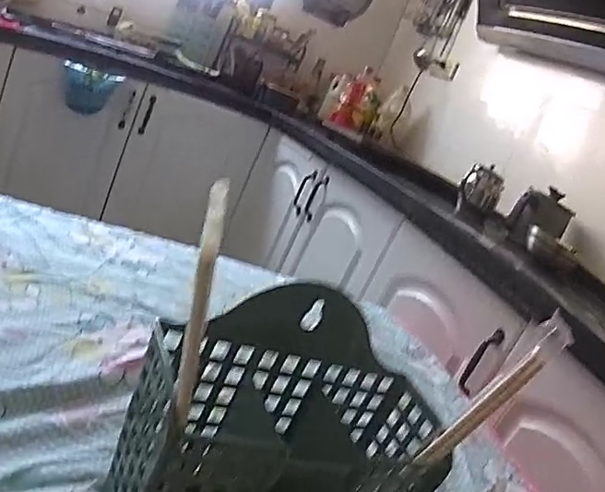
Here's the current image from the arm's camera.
> What's the depth of the spot at (531, 242) in this frame?
[1] 25.6 in
[2] 45.6 in
2
> what is distance of the spot at (213, 165) to the camera
[1] 155.3 in
[2] 70.9 in
2
> Tell me the distance between the camera and the spot at (283, 329).
[1] 3.7 in
[2] 6.8 in
[3] 12.5 in
3
> Say whether the spot at (32, 111) sits closer to the lens than the spot at (67, 244) does.
[1] Yes
[2] No
2
> From the camera's point of view, is the spot at (539, 35) more than 30 in away?
[1] No
[2] Yes
2
> What's the distance to the spot at (262, 380) from the camera position?
[1] 12.8 in
[2] 8.9 in
1
